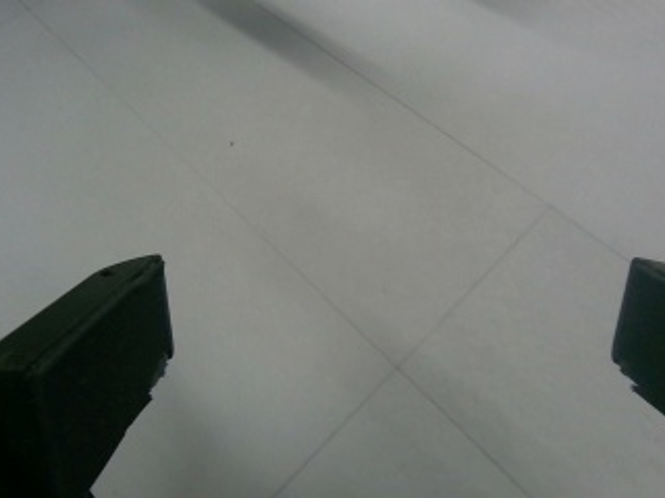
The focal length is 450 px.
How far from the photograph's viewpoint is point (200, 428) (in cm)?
16.9

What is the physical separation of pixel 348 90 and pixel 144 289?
17.2cm

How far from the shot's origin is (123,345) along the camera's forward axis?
0.07 metres

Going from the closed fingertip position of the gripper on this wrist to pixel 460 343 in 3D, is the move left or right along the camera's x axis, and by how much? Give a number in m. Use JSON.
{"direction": "right", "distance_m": 0.036}

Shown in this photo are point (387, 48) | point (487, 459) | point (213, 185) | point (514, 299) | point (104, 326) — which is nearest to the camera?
point (104, 326)

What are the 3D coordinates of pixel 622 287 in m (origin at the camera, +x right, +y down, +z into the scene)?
(0.112, 0.015, 0.169)

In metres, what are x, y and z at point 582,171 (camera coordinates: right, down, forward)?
(0.108, -0.034, 0.191)

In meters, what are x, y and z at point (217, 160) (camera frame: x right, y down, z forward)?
(-0.054, -0.042, 0.216)

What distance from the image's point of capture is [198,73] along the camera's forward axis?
241 mm

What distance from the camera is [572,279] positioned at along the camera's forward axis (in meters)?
0.17

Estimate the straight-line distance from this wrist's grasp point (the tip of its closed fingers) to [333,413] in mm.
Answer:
76

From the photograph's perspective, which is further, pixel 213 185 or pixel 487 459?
pixel 213 185

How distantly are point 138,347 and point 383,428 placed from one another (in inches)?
4.22

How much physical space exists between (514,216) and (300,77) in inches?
4.99

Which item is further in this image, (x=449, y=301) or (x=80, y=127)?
(x=80, y=127)

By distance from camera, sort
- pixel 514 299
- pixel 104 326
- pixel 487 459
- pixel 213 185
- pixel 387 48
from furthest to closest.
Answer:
1. pixel 387 48
2. pixel 213 185
3. pixel 514 299
4. pixel 487 459
5. pixel 104 326

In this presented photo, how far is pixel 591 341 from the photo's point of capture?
16.3cm

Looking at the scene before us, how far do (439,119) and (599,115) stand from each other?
7.2 centimetres

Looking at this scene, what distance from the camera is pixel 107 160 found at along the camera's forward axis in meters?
0.22

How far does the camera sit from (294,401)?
0.552 ft

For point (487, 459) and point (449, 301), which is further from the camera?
point (449, 301)

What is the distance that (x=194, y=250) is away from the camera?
0.651 ft

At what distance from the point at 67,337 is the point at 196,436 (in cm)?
12.0

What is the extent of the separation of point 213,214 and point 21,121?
12.7 cm

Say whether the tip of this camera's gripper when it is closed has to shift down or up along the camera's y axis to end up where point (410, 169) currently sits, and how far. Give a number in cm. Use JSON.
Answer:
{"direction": "up", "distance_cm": 4.2}

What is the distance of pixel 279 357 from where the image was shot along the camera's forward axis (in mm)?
175

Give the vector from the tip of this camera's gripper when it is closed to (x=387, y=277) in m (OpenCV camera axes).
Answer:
(0.010, 0.005, 0.071)
